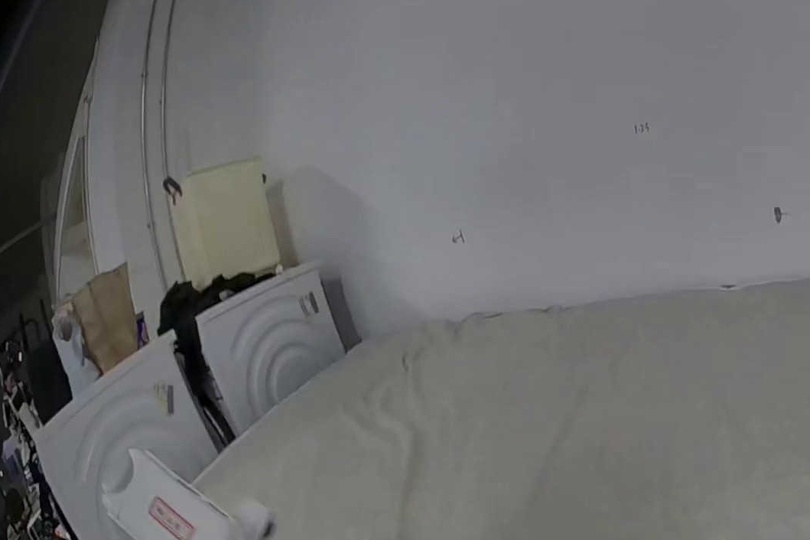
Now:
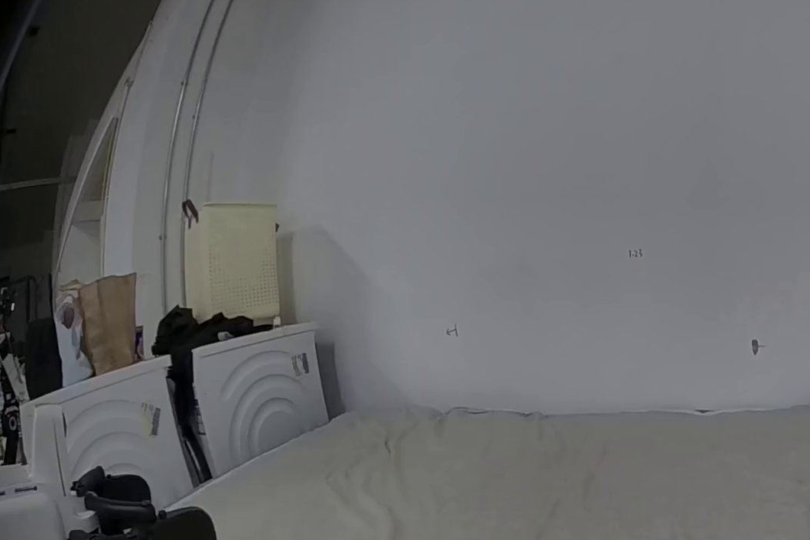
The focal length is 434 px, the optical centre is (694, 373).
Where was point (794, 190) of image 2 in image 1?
[806, 50]
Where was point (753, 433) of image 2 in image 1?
[784, 302]
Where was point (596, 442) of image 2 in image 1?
[620, 325]
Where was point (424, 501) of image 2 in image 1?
[445, 408]
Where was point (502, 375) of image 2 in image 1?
[515, 274]
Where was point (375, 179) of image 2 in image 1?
[358, 104]
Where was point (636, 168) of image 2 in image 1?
[633, 42]
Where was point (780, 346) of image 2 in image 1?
[805, 214]
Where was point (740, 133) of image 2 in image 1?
out of view
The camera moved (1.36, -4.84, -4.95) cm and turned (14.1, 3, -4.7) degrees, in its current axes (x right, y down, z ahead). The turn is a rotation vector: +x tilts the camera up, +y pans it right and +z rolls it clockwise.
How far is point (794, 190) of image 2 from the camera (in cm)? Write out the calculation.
Match in image 1: (806, 50)
Lens distortion: too large to triangulate
Depth by eye ≈ 114.9 cm
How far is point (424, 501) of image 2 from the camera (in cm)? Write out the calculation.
Match in image 1: (445, 408)
Lens distortion: too large to triangulate
Depth by eye ≈ 66.8 cm
